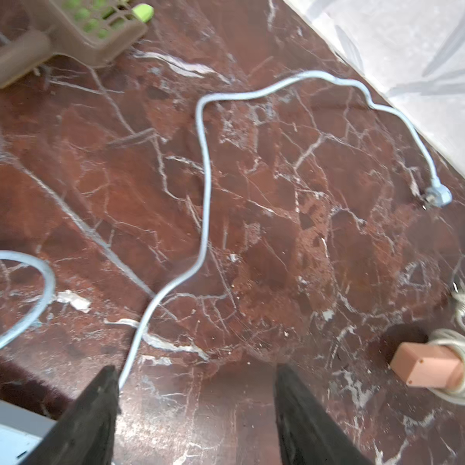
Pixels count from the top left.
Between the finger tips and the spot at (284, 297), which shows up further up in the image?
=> the spot at (284, 297)
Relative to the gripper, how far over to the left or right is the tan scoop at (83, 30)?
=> 0.102 m left
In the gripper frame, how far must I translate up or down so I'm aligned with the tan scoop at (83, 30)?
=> 0.134 m up
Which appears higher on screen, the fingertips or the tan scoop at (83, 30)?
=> the tan scoop at (83, 30)
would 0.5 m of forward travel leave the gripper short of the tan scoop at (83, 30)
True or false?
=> false
